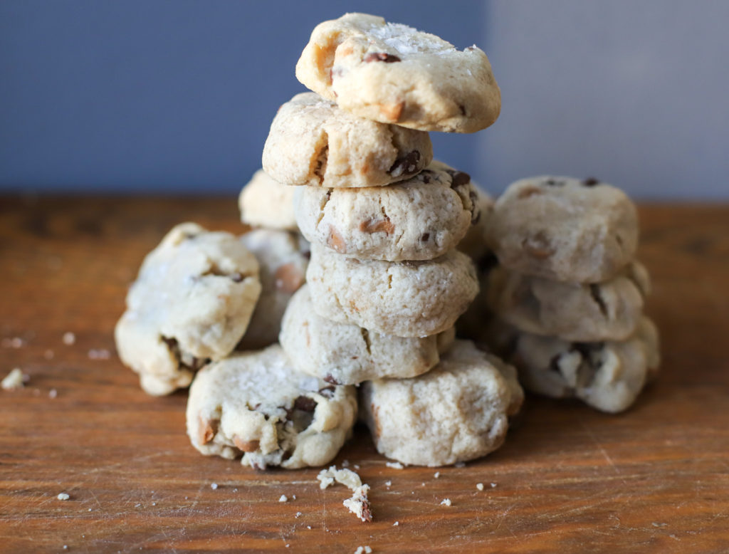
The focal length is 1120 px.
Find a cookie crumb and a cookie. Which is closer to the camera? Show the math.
Cookie crumb: pixel (352, 484), depth ≈ 29.1 cm
Cookie: pixel (399, 75), depth ≈ 25.9 cm
Depths: 25.9 < 29.1
Closer to the camera: cookie
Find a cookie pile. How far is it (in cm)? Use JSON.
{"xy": [390, 236], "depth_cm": 27.8}
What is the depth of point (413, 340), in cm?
29.4
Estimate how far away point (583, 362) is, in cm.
32.7
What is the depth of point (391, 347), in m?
0.293
